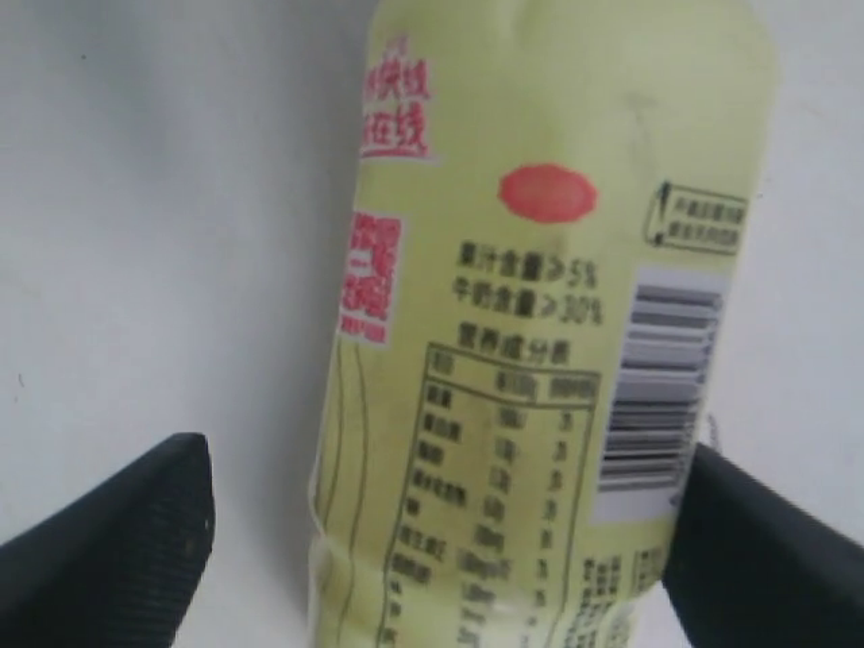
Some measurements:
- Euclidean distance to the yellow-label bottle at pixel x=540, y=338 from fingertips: 4.7 cm
